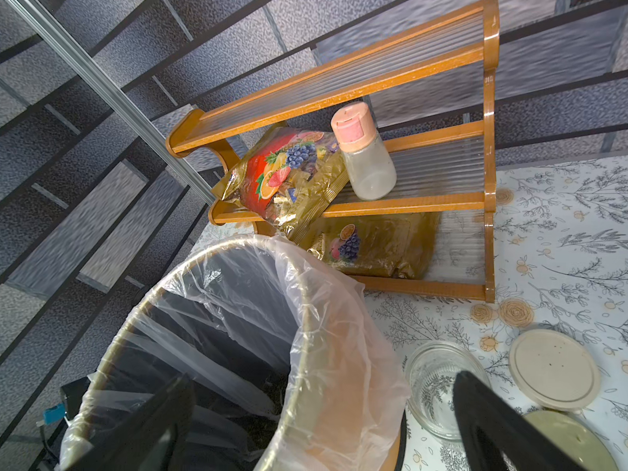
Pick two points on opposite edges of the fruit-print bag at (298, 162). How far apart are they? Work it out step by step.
Real span ≈ 17.1 cm
Edge pixels: (257, 213), (324, 132)
Span in pixels = √((324 - 257)² + (213 - 132)²) = 105 px
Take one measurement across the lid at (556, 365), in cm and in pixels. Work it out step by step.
Real span ≈ 8.0 cm
Edge pixels: (538, 403), (570, 338)
Span in pixels = √((570 - 538)² + (403 - 338)²) = 72 px
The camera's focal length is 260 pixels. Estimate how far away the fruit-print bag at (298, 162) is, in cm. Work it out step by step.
Depth = focal length · real span / span in pixels = 260 · 17.1 / 105 = 42.3 cm
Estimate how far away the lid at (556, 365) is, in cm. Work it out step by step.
Depth = focal length · real span / span in pixels = 260 · 8.0 / 72 = 28.9 cm
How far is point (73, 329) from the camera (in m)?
0.62
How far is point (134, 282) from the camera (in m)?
0.74
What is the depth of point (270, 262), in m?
0.27
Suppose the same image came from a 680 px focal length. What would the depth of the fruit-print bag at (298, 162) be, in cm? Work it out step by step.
Depth = focal length · real span / span in pixels = 680 · 17.1 / 105 = 110.7 cm
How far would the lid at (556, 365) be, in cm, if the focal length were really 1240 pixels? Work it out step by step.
Depth = focal length · real span / span in pixels = 1240 · 8.0 / 72 = 137.8 cm
